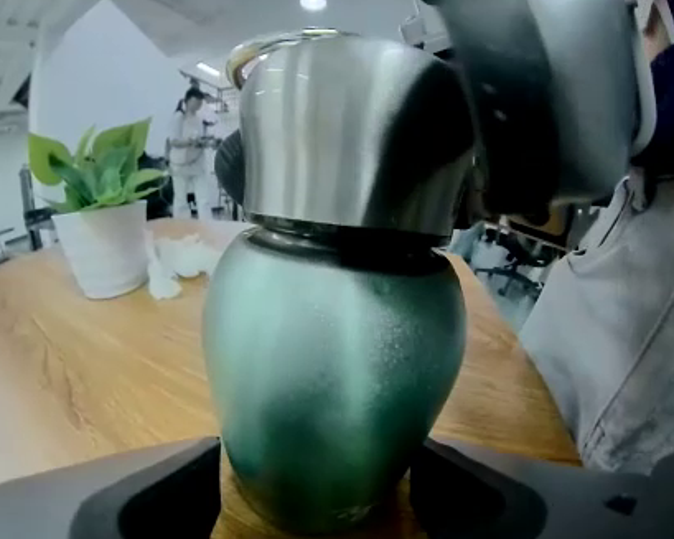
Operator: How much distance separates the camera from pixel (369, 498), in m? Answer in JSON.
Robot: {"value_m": 0.058}
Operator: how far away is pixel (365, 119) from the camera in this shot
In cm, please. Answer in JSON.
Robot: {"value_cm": 4.3}
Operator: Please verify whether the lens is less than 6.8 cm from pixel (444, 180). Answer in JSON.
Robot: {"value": true}
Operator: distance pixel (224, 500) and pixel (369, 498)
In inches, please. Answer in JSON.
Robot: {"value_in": 2.5}
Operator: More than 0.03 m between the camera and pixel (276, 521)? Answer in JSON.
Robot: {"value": true}
